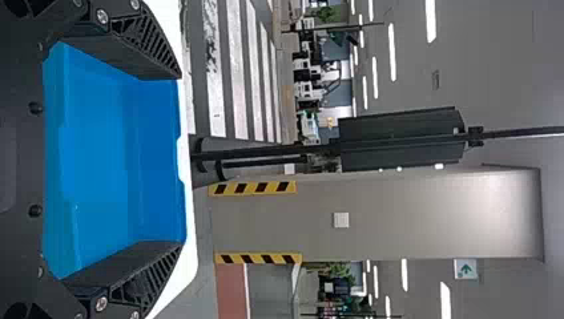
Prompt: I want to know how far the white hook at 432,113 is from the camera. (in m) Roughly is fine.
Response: No white hook in view, so I can't say.

